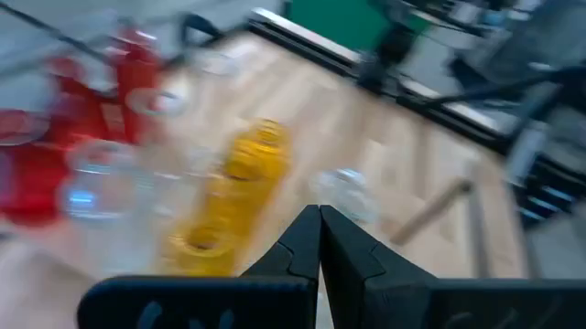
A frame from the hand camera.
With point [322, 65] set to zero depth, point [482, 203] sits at -20 centimetres.
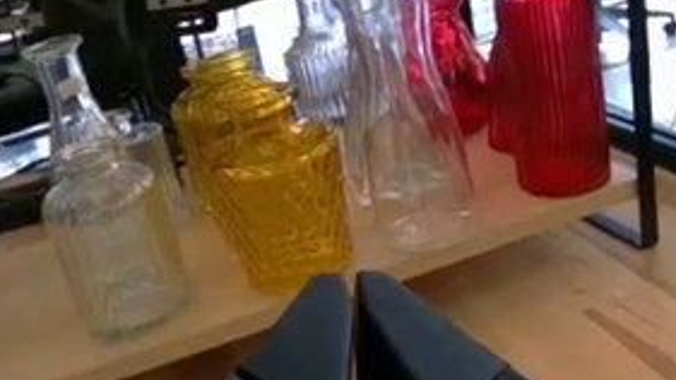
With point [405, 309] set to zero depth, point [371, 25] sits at 31 centimetres.
